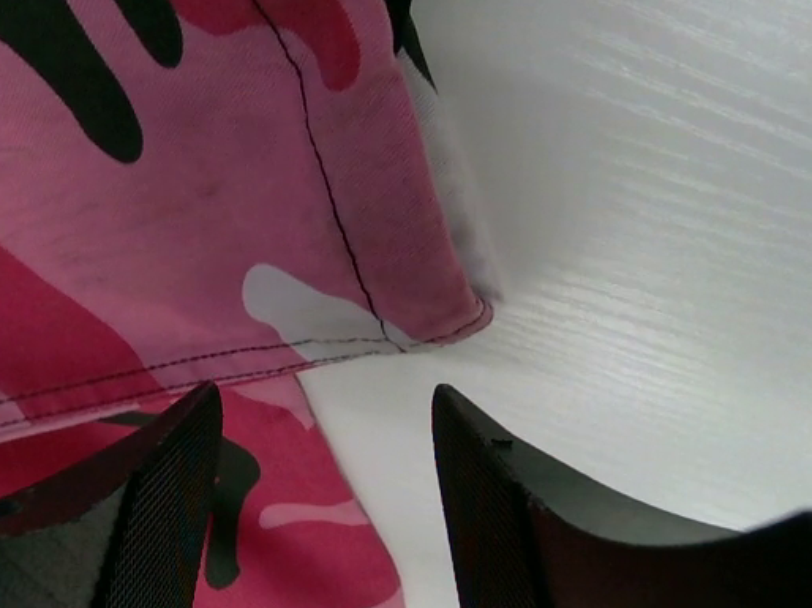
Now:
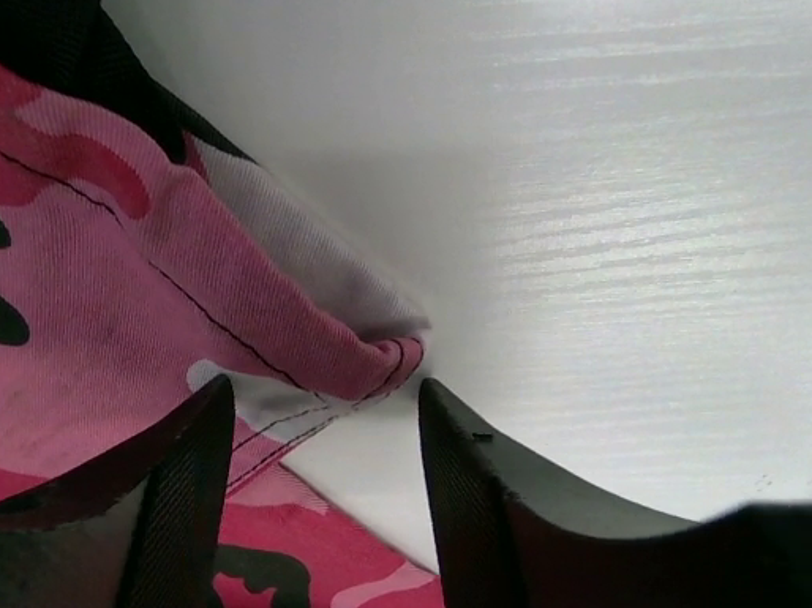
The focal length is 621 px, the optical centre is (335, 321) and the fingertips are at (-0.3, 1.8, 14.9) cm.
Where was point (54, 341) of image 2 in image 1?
[156, 175]
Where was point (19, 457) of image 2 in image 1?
[54, 264]
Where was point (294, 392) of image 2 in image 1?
[360, 318]
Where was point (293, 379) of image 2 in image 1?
[371, 303]
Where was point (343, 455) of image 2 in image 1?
[350, 376]
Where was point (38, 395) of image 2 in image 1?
[112, 216]
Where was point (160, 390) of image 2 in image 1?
[227, 264]
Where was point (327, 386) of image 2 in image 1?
[401, 318]
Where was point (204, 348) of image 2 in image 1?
[302, 243]
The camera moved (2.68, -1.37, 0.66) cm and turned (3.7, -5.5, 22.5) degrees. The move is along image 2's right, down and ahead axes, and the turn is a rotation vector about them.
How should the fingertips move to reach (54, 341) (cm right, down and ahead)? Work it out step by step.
Same point in image 1: (156, 175)
Lens distortion: small
Corrected for the turn = (156, 175) rotated by (-3.7, 5.5, -22.5) degrees = (186, 284)
Disparity in x = 186 - 54 = 132 px
Pixels from centre = 186 - 335 = -149 px
Depth = (focal length * move right - pixels from centre * move ahead) / disparity = (621 * 2.68 - (-149) * 0.66) / 132 = (1664.28 - (-98.34)) / 132 = 1762.62 / 132 = 13.4 cm
Right of the camera = (x - centre x) * depth / focal length = (54 - 335) * 13.4 / 621 = -6.1 cm
Down from the camera = (y - centre y) * depth / focal length = (341 - 321) * 13.4 / 621 = 0.4 cm
Offset = (right, down, depth) - fingertips = (-6.1, 0.4, 13.4) - (-0.3, 1.8, 14.9) = (-5.8, -1.4, -1.5) cm
Between the fingers? no
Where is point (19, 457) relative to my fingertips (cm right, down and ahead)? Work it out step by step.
Same point in image 1: (54, 264)
Lens distortion: small
Corrected for the turn = (54, 264) rotated by (-3.7, 5.5, -22.5) degrees = (129, 401)
Disparity in x = 129 - 19 = 110 px
Pixels from centre = 129 - 335 = -206 px
Depth = (focal length * move right - pixels from centre * move ahead) / disparity = (621 * 2.68 - (-206) * 0.66) / 110 = (1664.28 - (-135.96)) / 110 = 1800.24 / 110 = 16.4 cm
Right of the camera = (x - centre x) * depth / focal length = (19 - 335) * 16.4 / 621 = -8.3 cm
Down from the camera = (y - centre y) * depth / focal length = (457 - 321) * 16.4 / 621 = 3.6 cm
Offset = (right, down, depth) - fingertips = (-8.3, 3.6, 16.4) - (-0.3, 1.8, 14.9) = (-8.0, 1.8, 1.5) cm
Between the fingers? no
